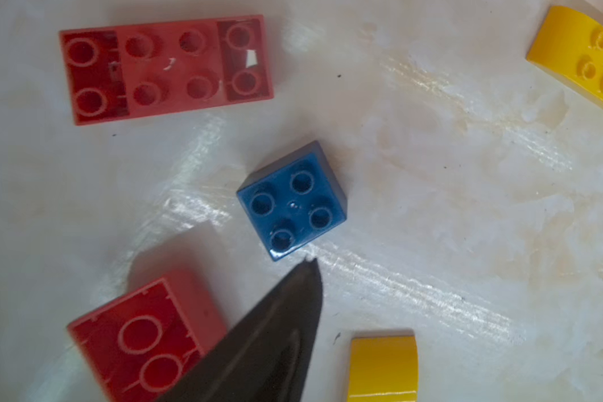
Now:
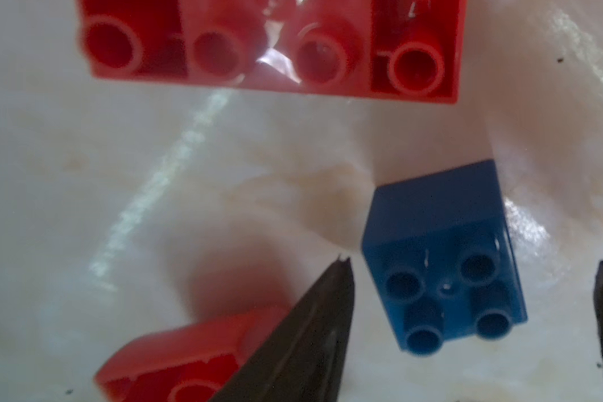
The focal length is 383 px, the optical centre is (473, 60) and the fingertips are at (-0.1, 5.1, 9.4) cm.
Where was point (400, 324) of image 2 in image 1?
[264, 231]
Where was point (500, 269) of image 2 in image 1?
[320, 185]
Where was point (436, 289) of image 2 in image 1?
[285, 206]
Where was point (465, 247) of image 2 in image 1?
[295, 173]
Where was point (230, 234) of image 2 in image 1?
[160, 205]
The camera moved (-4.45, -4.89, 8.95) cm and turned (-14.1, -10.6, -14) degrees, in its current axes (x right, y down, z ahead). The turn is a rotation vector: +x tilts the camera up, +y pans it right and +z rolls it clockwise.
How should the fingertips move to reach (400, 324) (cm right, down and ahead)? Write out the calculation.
Match in image 1: (264, 231)
Lens distortion: small
Corrected for the turn = (264, 231) rotated by (14.1, 10.6, 14) degrees = (338, 80)
Disparity in y = 80 - 324 = -244 px
Pixels from centre = 80 - 60 = 20 px
Depth = (focal length * move down - pixels from centre * move ahead) / disparity = (383 * (-4.89) - 20 * 8.95) / (-244) = (-1872.87 - 179) / (-244) = -2051.87 / (-244) = 8.4 cm
Right of the camera ~ -1.6 cm
Down from the camera ~ 5.4 cm
From the fingertips = (right, down, depth) - fingertips = (-1.6, 5.4, 8.4) - (-0.1, 5.1, 9.4) = (-1.5, 0.3, -1.0) cm
Between the fingers? yes
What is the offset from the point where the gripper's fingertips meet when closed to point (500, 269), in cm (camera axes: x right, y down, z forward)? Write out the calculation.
Match in image 1: (320, 185)
Lens distortion: small
Corrected for the turn = (320, 185) rotated by (14.1, 10.6, 14) degrees = (389, 55)
Disparity in y = 55 - 269 = -214 px
Pixels from centre = 55 - 60 = -5 px
Depth = (focal length * move down - pixels from centre * move ahead) / disparity = (383 * (-4.89) - (-5) * 8.95) / (-214) = (-1872.87 - (-44.75)) / (-214) = -1828.12 / (-214) = 8.5 cm
Right of the camera ~ 0.6 cm
Down from the camera ~ 4.4 cm
From the fingertips = (right, down, depth) - fingertips = (0.6, 4.4, 8.5) - (-0.1, 5.1, 9.4) = (0.7, -0.7, -0.9) cm
Between the fingers? maybe
